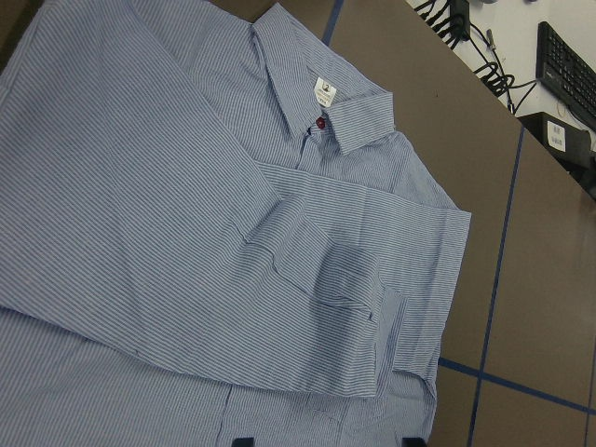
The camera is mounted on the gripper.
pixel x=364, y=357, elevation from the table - 1.2 inches.
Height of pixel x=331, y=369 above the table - 0.7 inches.
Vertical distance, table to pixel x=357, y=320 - 1.2 inches.
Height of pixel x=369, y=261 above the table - 1.5 inches.
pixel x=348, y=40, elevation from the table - 0.0 inches.
